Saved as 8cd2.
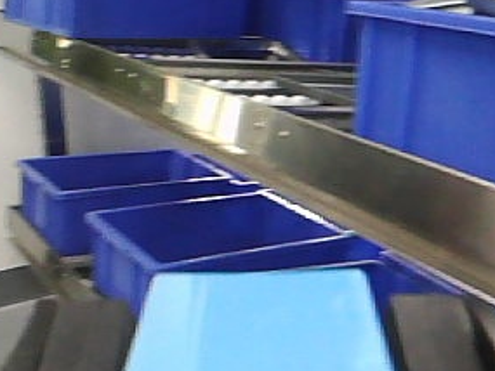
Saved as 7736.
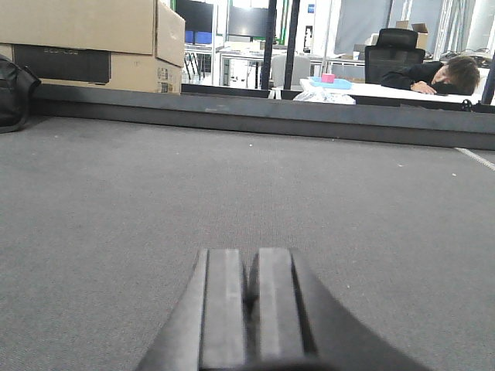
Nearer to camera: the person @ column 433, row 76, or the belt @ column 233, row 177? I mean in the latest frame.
belt
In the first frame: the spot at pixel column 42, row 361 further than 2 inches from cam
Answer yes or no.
yes
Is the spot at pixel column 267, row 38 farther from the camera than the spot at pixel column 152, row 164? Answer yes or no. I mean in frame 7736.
yes
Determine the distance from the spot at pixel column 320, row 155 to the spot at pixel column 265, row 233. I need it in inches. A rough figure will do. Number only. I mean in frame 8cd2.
52
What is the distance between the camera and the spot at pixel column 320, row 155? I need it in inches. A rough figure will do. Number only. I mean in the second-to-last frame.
35
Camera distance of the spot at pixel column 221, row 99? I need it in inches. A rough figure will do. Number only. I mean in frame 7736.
36
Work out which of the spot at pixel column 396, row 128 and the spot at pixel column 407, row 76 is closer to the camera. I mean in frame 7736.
spot at pixel column 396, row 128
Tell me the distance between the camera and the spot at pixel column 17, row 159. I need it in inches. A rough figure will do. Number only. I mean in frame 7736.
26
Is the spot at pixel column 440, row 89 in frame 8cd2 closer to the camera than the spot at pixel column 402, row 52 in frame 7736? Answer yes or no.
yes
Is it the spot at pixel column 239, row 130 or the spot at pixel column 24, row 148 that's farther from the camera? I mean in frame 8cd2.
spot at pixel column 24, row 148
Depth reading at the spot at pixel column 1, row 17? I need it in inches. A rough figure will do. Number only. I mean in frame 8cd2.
84
